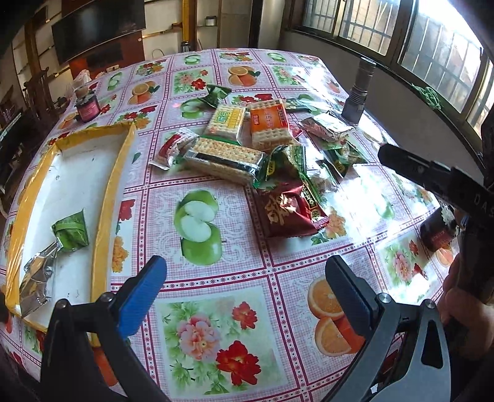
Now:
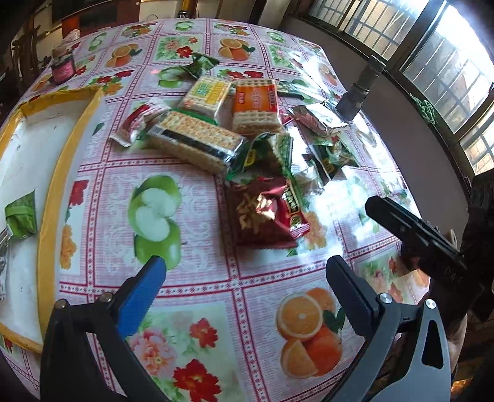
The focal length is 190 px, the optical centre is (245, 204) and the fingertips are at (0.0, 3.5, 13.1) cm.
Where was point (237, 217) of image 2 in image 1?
[266, 215]
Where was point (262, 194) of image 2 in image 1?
[283, 194]
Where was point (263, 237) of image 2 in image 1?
[289, 227]
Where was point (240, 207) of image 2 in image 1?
[267, 206]
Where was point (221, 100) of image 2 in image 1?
[239, 123]
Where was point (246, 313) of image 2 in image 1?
[280, 295]
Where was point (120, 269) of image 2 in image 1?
[169, 267]
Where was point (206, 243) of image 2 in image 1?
[243, 240]
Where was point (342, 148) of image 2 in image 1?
[350, 149]
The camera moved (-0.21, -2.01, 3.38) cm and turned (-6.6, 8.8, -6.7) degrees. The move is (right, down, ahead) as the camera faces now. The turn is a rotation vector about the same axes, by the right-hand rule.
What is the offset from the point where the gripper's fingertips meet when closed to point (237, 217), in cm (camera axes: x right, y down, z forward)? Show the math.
In image 1: (266, 215)
Lens distortion: small
Without the rotation = (266, 215) rotated by (6.6, -8.8, 6.7) degrees = (237, 194)
Shift in y = 194 - 217 = -23 px
Pixels from centre = 194 - 204 = -10 px
Depth = (focal length * move down - pixels from centre * move ahead) / shift = (190 * (-2.01) - (-10) * 3.38) / (-23) = (-381.9 - (-33.8)) / (-23) = -348.1 / (-23) = 15.1 cm
Right of the camera = (x - centre x) * depth / focal length = (237 - 245) * 15.1 / 190 = -0.6 cm
Down from the camera = (y - centre y) * depth / focal length = (217 - 204) * 15.1 / 190 = 1.0 cm
From the fingertips = (right, down, depth) - fingertips = (-0.6, 1.0, 15.1) - (0.0, 3.5, 13.1) = (-0.6, -2.5, 2.0) cm
If I closed now, would that point be between the fingertips? no
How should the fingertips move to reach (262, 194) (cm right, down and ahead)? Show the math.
In image 1: (283, 194)
Lens distortion: small
Without the rotation = (283, 194) rotated by (6.6, -8.8, 6.7) degrees = (256, 175)
Shift in y = 175 - 194 = -19 px
Pixels from centre = 175 - 204 = -29 px
Depth = (focal length * move down - pixels from centre * move ahead) / shift = (190 * (-2.01) - (-29) * 3.38) / (-19) = (-381.9 - (-98.02)) / (-19) = -283.88 / (-19) = 14.9 cm
Right of the camera = (x - centre x) * depth / focal length = (262 - 245) * 14.9 / 190 = 1.3 cm
Down from the camera = (y - centre y) * depth / focal length = (194 - 204) * 14.9 / 190 = -0.8 cm
From the fingertips = (right, down, depth) - fingertips = (1.3, -0.8, 14.9) - (0.0, 3.5, 13.1) = (1.3, -4.3, 1.8) cm
If I closed now, would that point be between the fingertips? no
